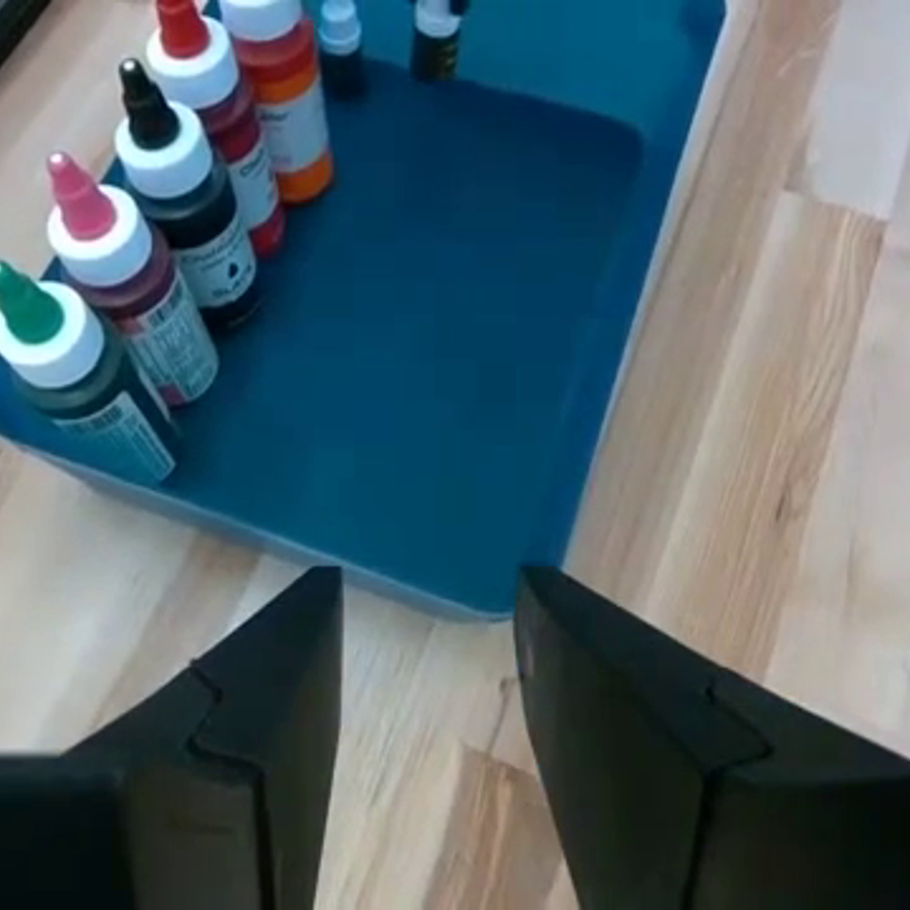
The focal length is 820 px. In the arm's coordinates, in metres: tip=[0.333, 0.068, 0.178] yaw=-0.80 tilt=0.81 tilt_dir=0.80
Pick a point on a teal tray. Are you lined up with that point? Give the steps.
Teal tray: pixel (428, 355)
Where the gripper would land if it went straight down: (411, 762)
Gap right in the picture ≈ 0.012 m
Gap up in the picture ≈ 0.152 m
Picture right, in the arm's axes = (cos(yaw), sin(yaw)) = (cos(-0.80), sin(-0.80)) = (0.697, -0.717)
Picture up, in the arm's axes = (-sin(yaw), cos(yaw)) = (0.717, 0.697)
Move = gap right × picture right + gap up × picture up = 0.012 × (0.697, -0.717) + 0.152 × (0.717, 0.697) = (0.117, 0.097) m
Goal = tip + move = (0.333, 0.068) + (0.117, 0.097) = (0.450, 0.165) m
Distance to move = √(0.117² + 0.097²) = 0.152 m
Lined up (within 0.02 m)? 0.152 ≥ 0.02, so no
